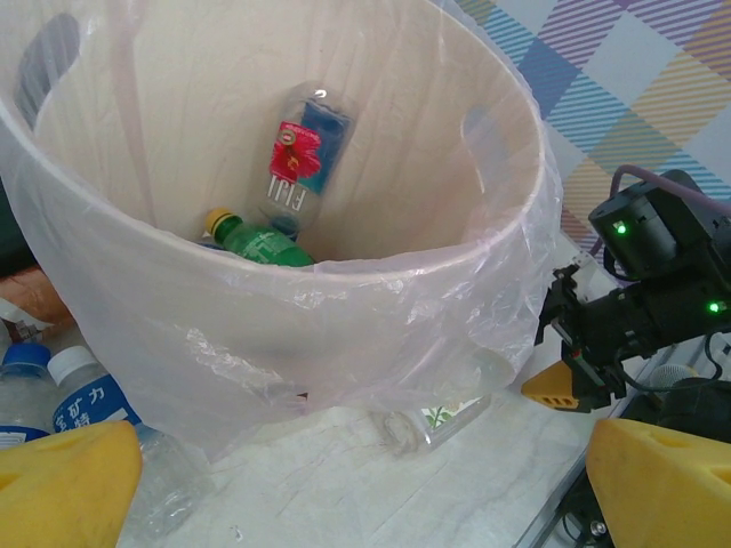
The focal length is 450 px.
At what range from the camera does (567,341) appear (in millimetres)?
384

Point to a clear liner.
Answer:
[287, 354]

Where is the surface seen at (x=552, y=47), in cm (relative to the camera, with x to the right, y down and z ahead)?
(28.8, -34.0, 66.2)

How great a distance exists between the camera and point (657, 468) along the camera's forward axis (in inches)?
2.87

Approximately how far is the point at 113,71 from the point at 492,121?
0.24 metres

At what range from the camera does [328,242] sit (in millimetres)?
480

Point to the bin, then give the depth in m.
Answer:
(377, 285), 0.151 m

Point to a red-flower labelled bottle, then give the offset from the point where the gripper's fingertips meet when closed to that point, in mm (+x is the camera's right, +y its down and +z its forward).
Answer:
(299,154), offset (-47, -130, 260)

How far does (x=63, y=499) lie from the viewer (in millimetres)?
71

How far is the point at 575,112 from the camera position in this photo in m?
0.68

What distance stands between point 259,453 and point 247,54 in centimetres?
32.6

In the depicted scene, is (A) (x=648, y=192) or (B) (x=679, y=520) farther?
(A) (x=648, y=192)

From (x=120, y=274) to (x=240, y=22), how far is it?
0.25 metres

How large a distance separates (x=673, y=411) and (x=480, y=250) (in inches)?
13.87

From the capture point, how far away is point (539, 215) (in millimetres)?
207

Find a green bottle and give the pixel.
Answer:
(262, 242)

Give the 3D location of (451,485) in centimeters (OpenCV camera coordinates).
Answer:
(8.8, 19.9, 42.2)

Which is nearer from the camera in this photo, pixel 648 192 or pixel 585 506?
pixel 648 192

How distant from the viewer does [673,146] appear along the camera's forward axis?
602 millimetres

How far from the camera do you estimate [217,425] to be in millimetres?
181

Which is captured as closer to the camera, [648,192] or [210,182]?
[648,192]
